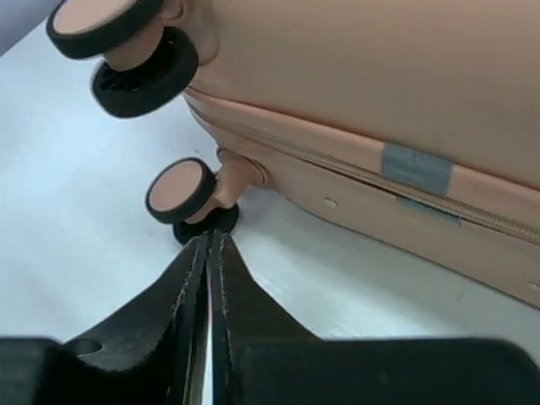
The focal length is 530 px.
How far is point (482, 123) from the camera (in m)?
0.193
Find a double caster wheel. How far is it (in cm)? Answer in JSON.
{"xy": [110, 17], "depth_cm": 22.1}
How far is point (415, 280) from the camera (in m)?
0.334
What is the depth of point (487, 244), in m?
0.263
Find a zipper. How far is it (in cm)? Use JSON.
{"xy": [507, 227], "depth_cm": 23.5}
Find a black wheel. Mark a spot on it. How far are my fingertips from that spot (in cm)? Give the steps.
Where the fingertips would meet: pixel (210, 246), depth ≈ 14.9 cm
Black wheel: pixel (139, 91), depth ≈ 24.4 cm
Ahead = object depth - fingertip depth = 24.4 - 14.9 = 9.5 cm
Right of the fingertips ≈ -3.6 cm
Down from the fingertips ≈ -5.9 cm
Distance = sqrt(ahead^2 + right^2 + down^2) = sqrt(9.5^2 + (-3.6)^2 + (-5.9)^2) = 11.7 cm
